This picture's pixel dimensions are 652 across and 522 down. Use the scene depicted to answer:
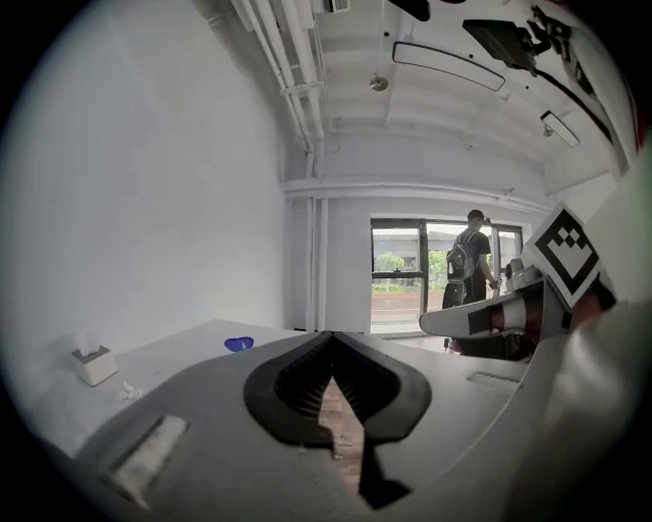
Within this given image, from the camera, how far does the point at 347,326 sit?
200.2 centimetres

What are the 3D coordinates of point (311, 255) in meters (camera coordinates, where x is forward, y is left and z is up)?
(1.922, 0.201, 0.048)

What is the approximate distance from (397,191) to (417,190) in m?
0.238

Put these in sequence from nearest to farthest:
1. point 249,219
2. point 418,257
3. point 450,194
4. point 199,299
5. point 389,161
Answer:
1. point 199,299
2. point 249,219
3. point 450,194
4. point 389,161
5. point 418,257

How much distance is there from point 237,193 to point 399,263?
2.236 metres

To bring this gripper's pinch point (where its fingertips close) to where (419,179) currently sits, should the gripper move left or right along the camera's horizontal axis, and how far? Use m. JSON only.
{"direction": "right", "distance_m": 1.031}

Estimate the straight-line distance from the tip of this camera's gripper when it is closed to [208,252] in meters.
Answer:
0.942

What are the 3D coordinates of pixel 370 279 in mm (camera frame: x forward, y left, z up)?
(2007, -575, -277)

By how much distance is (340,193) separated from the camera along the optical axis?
6.094 ft

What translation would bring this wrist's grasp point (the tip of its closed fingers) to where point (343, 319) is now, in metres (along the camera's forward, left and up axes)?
(1.896, -0.217, -0.769)

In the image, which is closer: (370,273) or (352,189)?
(352,189)

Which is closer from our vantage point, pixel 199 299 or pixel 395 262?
pixel 199 299

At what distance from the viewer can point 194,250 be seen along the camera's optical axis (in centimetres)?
65.3

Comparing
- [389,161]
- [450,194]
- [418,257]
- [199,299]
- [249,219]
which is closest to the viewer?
[199,299]

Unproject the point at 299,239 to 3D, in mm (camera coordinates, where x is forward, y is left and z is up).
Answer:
(2109, 392, 280)

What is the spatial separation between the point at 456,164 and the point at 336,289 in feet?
8.973

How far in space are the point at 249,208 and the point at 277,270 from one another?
0.773 meters

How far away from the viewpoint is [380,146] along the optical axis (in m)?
1.938

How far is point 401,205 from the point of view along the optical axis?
201.4cm

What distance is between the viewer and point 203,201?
692mm

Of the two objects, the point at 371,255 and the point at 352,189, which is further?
the point at 371,255

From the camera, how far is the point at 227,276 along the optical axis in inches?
35.70

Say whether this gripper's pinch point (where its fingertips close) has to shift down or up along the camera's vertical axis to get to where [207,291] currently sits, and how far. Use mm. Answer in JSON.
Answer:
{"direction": "down", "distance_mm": 126}

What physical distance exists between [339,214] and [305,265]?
0.843 m

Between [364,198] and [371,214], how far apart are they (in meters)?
0.252

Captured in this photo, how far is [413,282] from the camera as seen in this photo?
2.224 meters

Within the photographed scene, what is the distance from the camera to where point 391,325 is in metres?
2.204
